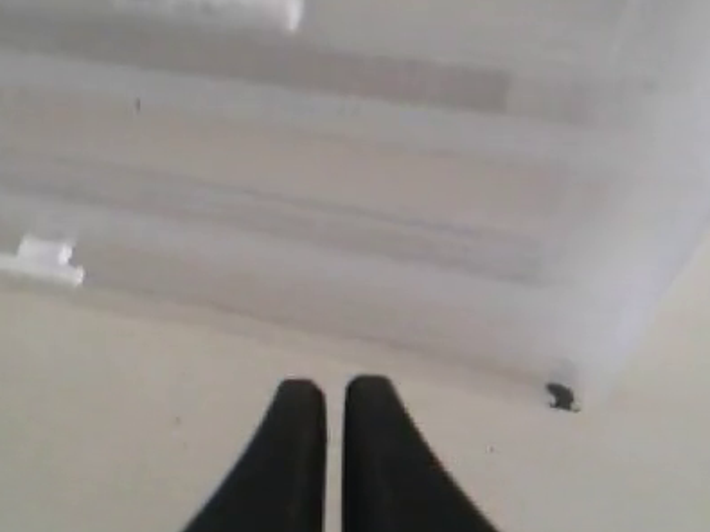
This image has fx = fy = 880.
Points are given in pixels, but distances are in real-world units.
distance point (673,468) to point (701,461):
0.9 cm
Distance (point (703,450), point (480,372)):
6.8 cm
distance between point (572,468) and point (511,345):
3.9 cm
point (511,345) distance to camera:
27.7 cm
point (480,372) camera range:
28.3 cm
distance from camera to point (673,468):
26.8 cm
measured depth of point (572,468):
27.1 cm
